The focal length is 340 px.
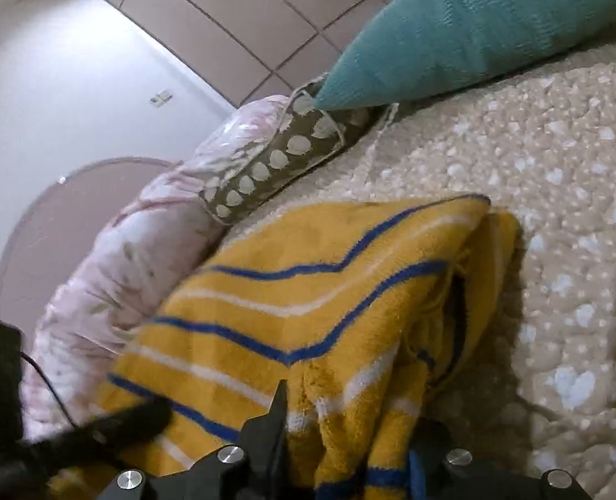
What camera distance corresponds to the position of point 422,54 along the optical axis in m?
0.31

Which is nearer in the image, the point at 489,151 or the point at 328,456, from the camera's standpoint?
the point at 328,456

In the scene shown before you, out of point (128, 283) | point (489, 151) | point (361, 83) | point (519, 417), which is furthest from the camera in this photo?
point (128, 283)

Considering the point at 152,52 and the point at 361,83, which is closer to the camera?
the point at 361,83

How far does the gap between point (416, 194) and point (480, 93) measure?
0.14 m

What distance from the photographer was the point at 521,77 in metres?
0.26

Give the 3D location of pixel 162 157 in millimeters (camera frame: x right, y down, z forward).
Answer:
(-859, -569, 1843)

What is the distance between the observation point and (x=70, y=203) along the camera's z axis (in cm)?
135.5

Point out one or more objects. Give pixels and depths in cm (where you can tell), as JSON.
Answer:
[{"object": "pink floral duvet", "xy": [123, 275], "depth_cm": 62.5}, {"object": "teal cushion", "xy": [479, 14]}]

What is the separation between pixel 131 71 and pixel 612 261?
2523 millimetres

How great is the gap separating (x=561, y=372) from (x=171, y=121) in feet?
7.50

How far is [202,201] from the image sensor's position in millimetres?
717

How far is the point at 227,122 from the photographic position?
122.6cm

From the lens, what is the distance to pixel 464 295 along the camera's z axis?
128 mm

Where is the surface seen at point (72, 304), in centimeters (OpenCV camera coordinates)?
(-48.1, 8.9, 56.7)

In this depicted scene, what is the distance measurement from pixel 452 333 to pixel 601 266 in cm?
8.0

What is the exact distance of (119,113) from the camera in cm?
172.0

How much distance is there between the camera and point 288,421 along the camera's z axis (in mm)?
88
